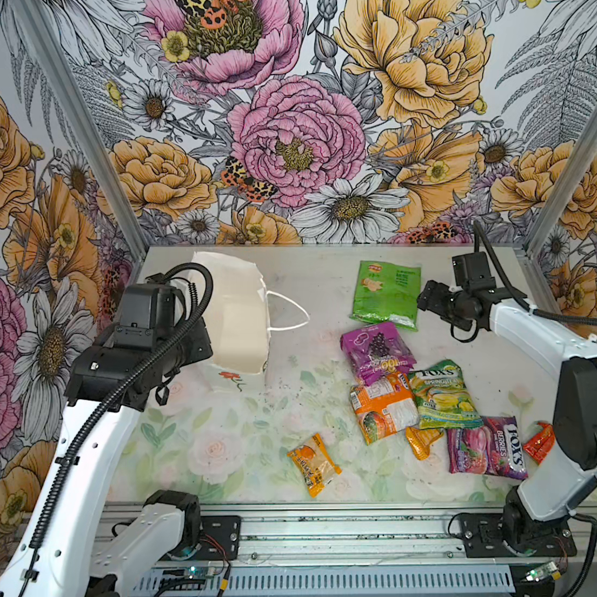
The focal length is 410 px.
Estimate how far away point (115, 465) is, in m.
0.440
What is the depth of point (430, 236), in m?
1.258
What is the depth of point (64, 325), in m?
0.899
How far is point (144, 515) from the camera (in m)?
0.612
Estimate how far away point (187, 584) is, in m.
0.732
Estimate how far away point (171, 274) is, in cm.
60.1
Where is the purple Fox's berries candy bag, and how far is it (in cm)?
(495, 446), 83.0 cm
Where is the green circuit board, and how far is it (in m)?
(550, 570), 0.725 m
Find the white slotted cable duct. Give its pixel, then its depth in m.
(472, 582), 0.719 m
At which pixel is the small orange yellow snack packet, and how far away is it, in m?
(312, 459), 0.831 m
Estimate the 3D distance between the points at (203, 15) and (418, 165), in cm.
59.0
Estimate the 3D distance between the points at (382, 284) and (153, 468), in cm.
69.4
